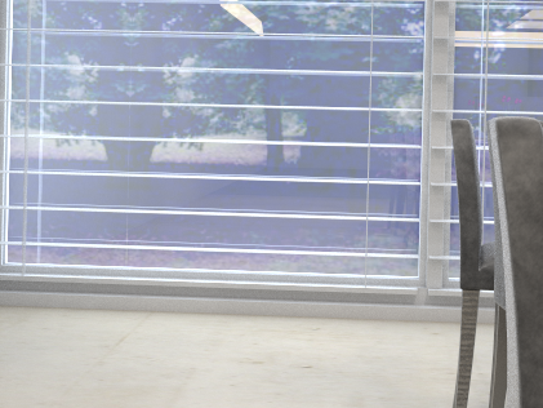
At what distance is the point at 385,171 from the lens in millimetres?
4472

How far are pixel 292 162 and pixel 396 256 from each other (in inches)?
21.7

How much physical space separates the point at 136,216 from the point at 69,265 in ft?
1.11

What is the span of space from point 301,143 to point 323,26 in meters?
0.48

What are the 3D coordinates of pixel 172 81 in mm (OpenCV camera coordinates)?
(-395, -485, 4519)

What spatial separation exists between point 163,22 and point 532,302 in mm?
3607

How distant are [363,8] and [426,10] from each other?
248 mm

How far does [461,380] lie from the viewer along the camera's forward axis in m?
2.56

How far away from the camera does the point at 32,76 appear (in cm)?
457

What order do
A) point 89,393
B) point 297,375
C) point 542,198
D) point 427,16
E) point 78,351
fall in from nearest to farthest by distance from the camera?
point 542,198
point 89,393
point 297,375
point 78,351
point 427,16

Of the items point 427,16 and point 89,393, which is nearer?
point 89,393

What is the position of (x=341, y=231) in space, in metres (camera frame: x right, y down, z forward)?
(0.27, 0.11, 4.51)

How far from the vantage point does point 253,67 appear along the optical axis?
4.49 metres

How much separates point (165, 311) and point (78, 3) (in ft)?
4.17

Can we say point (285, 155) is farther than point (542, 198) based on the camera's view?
Yes

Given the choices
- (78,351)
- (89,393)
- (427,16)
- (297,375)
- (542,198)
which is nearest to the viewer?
(542,198)

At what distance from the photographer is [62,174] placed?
459cm

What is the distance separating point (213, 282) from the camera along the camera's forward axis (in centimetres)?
445

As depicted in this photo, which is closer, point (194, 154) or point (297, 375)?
point (297, 375)

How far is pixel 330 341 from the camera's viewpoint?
12.8 feet

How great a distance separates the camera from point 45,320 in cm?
417

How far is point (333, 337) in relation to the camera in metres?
3.97

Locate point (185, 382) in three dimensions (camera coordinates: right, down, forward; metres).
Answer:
(-0.24, 0.50, 3.26)
